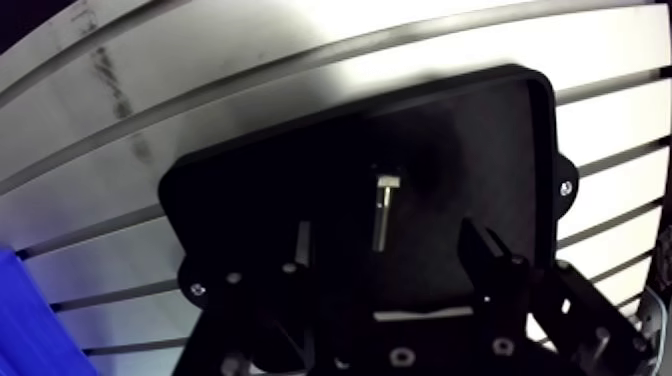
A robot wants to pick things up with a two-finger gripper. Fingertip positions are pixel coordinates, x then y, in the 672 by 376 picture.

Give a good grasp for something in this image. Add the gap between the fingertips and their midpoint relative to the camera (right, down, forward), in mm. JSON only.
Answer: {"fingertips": [[351, 210], [408, 208]], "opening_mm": 29, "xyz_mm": [29, 9, 191]}

